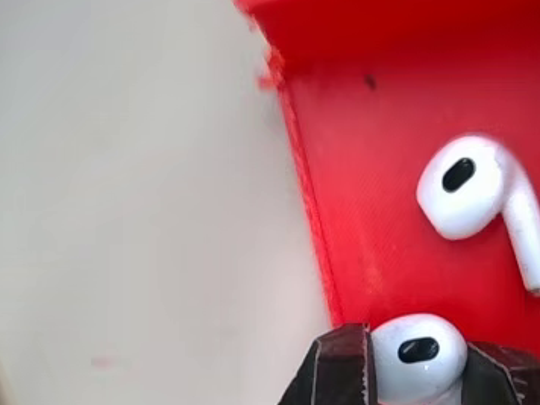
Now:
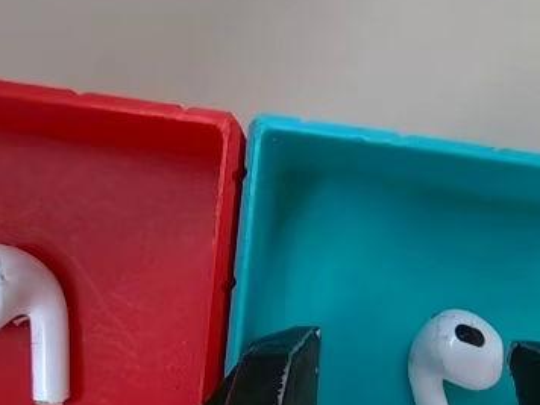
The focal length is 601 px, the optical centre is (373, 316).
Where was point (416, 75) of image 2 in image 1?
out of view
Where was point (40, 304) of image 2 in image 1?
[517, 190]
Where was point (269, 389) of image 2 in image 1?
on the gripper
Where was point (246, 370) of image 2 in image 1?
on the gripper
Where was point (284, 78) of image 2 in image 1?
out of view
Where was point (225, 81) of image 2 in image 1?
out of view
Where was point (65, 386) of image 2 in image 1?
out of view
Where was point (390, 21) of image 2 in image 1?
out of view
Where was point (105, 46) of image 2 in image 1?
out of view
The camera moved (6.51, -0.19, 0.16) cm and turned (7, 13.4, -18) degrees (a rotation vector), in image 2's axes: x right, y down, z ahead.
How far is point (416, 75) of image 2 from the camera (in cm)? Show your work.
Same point in image 1: out of view, so can't triangulate
Depth ≈ 11.9 cm
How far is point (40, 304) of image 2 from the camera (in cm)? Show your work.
Same point in image 1: (517, 190)
Lens distortion: small
Without the rotation = (517, 190) rotated by (-7, -13.4, 18) degrees = (394, 294)
Disparity in x = 394 - 40 = 354 px
Pixels from centre = 394 - 373 = 21 px
Depth = (focal length · move right - pixels from centre · move ahead) / disparity = (601 · 6.51 - 21 · 0.16) / 354 = (3912.51 - 3.36) / 354 = 3909.15 / 354 = 11.0 cm
